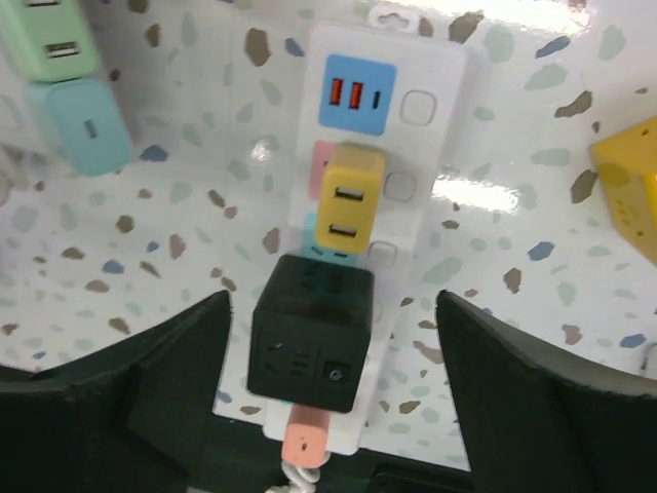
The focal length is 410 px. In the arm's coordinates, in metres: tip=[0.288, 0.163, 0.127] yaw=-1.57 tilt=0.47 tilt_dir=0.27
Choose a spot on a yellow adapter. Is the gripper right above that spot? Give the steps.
Yellow adapter: at (348, 200)
Going straight down, the gripper lands at: (346, 252)
Error right in the image ≈ 0.001 m
Error up in the image ≈ 0.026 m
Image right, in the arm's axes = (cos(yaw), sin(yaw)) = (cos(-1.57), sin(-1.57)) = (0.001, -1.000)
Image up, in the arm's axes = (-sin(yaw), cos(yaw)) = (1.000, 0.001)
Move = error right × image right + error up × image up = 0.001 × (0.001, -1.000) + 0.026 × (1.000, 0.001) = (0.026, -0.001) m
Goal = tip + move = (0.288, 0.163) + (0.026, -0.001) = (0.314, 0.162) m
Length of the move = √(0.026² + (-0.001)²) = 0.026 m
Lined up (within 0.02 m)? 0.026 ≥ 0.02, so no
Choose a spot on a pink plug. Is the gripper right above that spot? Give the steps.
Pink plug: at (305, 445)
Going straight down, the gripper lands at: (346, 252)
Error right in the image ≈ -0.026 m
Error up in the image ≈ -0.145 m
Image right, in the arm's axes = (cos(yaw), sin(yaw)) = (cos(-1.57), sin(-1.57)) = (0.001, -1.000)
Image up, in the arm's axes = (-sin(yaw), cos(yaw)) = (1.000, 0.001)
Move = error right × image right + error up × image up = -0.026 × (0.001, -1.000) + (-0.145) × (1.000, 0.001) = (-0.145, 0.026) m
Goal = tip + move = (0.288, 0.163) + (-0.145, 0.026) = (0.143, 0.189) m
Length of the move = √((-0.145)² + 0.026²) = 0.147 m
Lined up (within 0.02 m)? 0.147 ≥ 0.02, so no
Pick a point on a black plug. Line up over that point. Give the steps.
Black plug: at (313, 319)
Going straight down, the gripper lands at: (346, 252)
Error right in the image ≈ -0.014 m
Error up in the image ≈ -0.031 m
Image right, in the arm's axes = (cos(yaw), sin(yaw)) = (cos(-1.57), sin(-1.57)) = (0.001, -1.000)
Image up, in the arm's axes = (-sin(yaw), cos(yaw)) = (1.000, 0.001)
Move = error right × image right + error up × image up = -0.014 × (0.001, -1.000) + (-0.031) × (1.000, 0.001) = (-0.031, 0.014) m
Goal = tip + move = (0.288, 0.163) + (-0.031, 0.014) = (0.257, 0.177) m
Length of the move = √((-0.031)² + 0.014²) = 0.034 m
Lined up already (within 0.02 m)? 0.034 ≥ 0.02, so no
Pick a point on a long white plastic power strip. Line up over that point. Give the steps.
Long white plastic power strip: at (431, 62)
Going straight down, the gripper lands at: (346, 252)
Error right in the image ≈ 0.035 m
Error up in the image ≈ 0.082 m
Image right, in the arm's axes = (cos(yaw), sin(yaw)) = (cos(-1.57), sin(-1.57)) = (0.001, -1.000)
Image up, in the arm's axes = (-sin(yaw), cos(yaw)) = (1.000, 0.001)
Move = error right × image right + error up × image up = 0.035 × (0.001, -1.000) + 0.082 × (1.000, 0.001) = (0.082, -0.035) m
Goal = tip + move = (0.288, 0.163) + (0.082, -0.035) = (0.370, 0.128) m
Length of the move = √(0.082² + (-0.035)²) = 0.089 m
Lined up already (within 0.02 m)? 0.089 ≥ 0.02, so no
